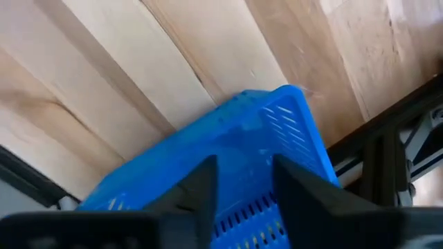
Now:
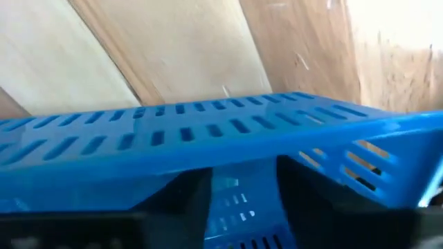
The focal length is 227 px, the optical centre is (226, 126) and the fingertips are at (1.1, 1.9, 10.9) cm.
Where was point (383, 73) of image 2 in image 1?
[357, 48]
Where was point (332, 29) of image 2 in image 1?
[314, 24]
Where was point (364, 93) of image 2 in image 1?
[346, 64]
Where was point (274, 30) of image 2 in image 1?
[276, 30]
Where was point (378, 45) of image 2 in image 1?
[349, 29]
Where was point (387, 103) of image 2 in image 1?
[366, 69]
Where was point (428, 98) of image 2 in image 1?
[400, 62]
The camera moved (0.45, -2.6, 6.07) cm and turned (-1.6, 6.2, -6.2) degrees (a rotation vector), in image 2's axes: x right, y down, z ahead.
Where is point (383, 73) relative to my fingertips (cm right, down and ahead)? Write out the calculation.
Match in image 1: (357, 48)
Lens distortion: small
With the camera's turn undone = (357, 48) rotated by (1.6, -6.2, 6.2) degrees = (335, 58)
Parallax in x = 335 - 383 = -48 px
Pixels from centre = 335 - 226 = 109 px
Depth = (focal length * move right - pixels from centre * move ahead) / parallax = (227 * 0.45 - 109 * 6.07) / (-48) = (102.15 - 661.63) / (-48) = -559.48 / (-48) = 11.7 cm
Right of the camera = (x - centre x) * depth / focal length = (383 - 226) * 11.7 / 227 = 8.1 cm
Down from the camera = (y - centre y) * depth / focal length = (73 - 126) * 11.7 / 227 = -2.7 cm
Offset = (right, down, depth) - fingertips = (8.1, -2.7, 11.7) - (1.1, 1.9, 10.9) = (7.0, -4.6, 0.8) cm
Is that point where the fingertips would close? no
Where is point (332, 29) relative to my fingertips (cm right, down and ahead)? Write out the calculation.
Match in image 1: (314, 24)
Lens distortion: small
With the camera's turn undone = (314, 24) rotated by (1.6, -6.2, 6.2) degrees = (298, 29)
Parallax in x = 298 - 332 = -34 px
Pixels from centre = 298 - 226 = 72 px
Depth = (focal length * move right - pixels from centre * move ahead) / parallax = (227 * 0.45 - 72 * 6.07) / (-34) = (102.15 - 437.04) / (-34) = -334.89 / (-34) = 9.8 cm
Right of the camera = (x - centre x) * depth / focal length = (332 - 226) * 9.8 / 227 = 4.6 cm
Down from the camera = (y - centre y) * depth / focal length = (29 - 126) * 9.8 / 227 = -4.2 cm
Offset = (right, down, depth) - fingertips = (4.6, -4.2, 9.8) - (1.1, 1.9, 10.9) = (3.5, -6.1, -1.1) cm
Is that point where the fingertips would close? no
